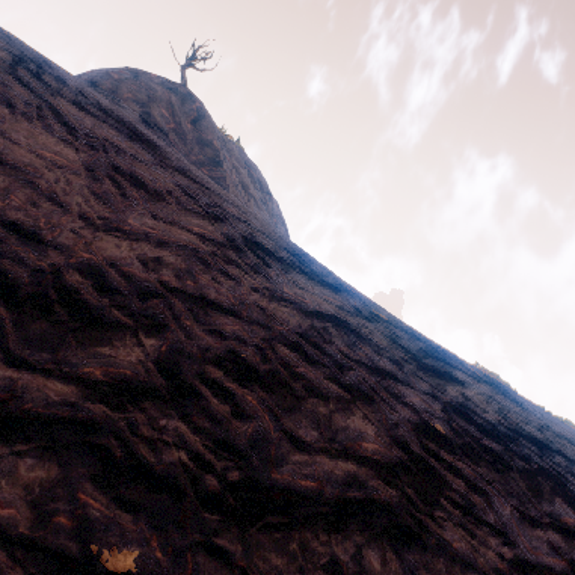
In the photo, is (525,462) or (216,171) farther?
(216,171)

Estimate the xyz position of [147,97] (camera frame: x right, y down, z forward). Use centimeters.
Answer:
(-695, -946, 2283)

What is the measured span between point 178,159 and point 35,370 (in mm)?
9598

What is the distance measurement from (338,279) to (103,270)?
6.70 meters

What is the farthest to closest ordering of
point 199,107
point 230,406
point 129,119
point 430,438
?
point 199,107
point 129,119
point 430,438
point 230,406

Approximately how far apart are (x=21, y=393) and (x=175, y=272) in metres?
3.40

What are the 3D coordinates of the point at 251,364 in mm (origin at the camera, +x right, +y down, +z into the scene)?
(-474, 960, 6347)

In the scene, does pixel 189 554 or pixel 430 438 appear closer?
pixel 189 554

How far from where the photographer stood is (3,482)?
3569 millimetres

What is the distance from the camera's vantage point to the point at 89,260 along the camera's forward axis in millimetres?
6756

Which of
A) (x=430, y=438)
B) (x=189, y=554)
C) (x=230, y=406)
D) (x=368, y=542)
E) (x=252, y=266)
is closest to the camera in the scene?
(x=189, y=554)

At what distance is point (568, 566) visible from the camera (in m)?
5.74

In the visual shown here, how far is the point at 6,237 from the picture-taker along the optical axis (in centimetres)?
627

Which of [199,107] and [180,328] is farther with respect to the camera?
[199,107]

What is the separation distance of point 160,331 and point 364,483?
9.70 ft

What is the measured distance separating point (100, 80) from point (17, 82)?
13.0m

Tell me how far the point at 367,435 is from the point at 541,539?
86.7 inches

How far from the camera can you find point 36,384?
4601 mm

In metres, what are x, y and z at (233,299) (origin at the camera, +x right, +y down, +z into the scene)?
(-0.86, 0.16, 7.62)

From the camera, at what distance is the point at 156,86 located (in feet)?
79.0

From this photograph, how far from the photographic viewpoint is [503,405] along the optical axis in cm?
946

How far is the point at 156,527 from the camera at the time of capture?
3851 mm

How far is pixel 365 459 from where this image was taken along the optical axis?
5.74m
